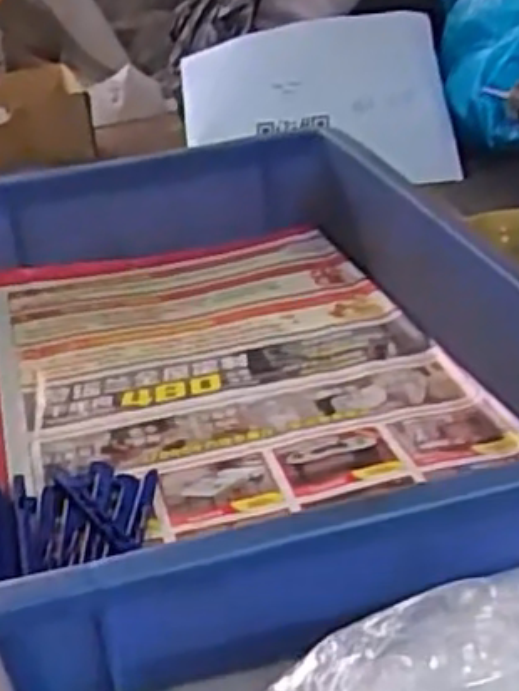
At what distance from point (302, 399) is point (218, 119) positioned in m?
0.416

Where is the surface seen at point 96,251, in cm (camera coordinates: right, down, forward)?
(-11.5, -6.6, 72.8)

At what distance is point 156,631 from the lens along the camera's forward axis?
0.368 metres

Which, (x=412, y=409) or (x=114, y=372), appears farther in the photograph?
(x=114, y=372)

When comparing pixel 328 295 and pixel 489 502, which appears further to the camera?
pixel 328 295

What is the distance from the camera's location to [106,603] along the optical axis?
34.5 cm

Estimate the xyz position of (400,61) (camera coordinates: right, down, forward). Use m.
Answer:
(0.112, -0.227, 0.865)

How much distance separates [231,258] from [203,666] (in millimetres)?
375

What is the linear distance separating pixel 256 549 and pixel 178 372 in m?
0.250

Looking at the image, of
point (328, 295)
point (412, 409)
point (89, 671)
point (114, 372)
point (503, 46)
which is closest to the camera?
point (89, 671)

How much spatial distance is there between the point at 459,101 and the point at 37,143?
0.363 metres

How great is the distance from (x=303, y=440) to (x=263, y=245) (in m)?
0.244

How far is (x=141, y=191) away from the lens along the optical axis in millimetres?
717

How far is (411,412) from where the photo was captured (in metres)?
0.538

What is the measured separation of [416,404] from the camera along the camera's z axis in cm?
54.6

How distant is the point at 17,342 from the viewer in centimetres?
63.7

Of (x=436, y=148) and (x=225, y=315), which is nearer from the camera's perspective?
(x=225, y=315)

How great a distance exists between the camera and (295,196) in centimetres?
72.7

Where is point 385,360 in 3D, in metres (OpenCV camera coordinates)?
(0.070, 0.009, 0.587)

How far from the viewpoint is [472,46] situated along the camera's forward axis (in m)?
0.861

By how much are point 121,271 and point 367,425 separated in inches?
10.27

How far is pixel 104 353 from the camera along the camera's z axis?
2.027ft

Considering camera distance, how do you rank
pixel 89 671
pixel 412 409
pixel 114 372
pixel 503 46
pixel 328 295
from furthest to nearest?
1. pixel 503 46
2. pixel 328 295
3. pixel 114 372
4. pixel 412 409
5. pixel 89 671
